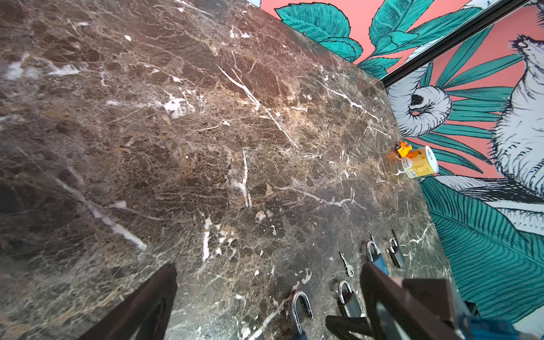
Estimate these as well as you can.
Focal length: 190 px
The gripper is lined up with the grey padlock at pixel <350, 307> once it moves 12 cm right and 20 cm down.
Moving straight along its axis, the tool tip reaches the level of the small key after 14 cm.
The remaining forward travel before the fingers are even with the blue padlock at pixel <374, 254> is 18 cm.
Taken left-right from the claw, the small key is located 13 cm right.
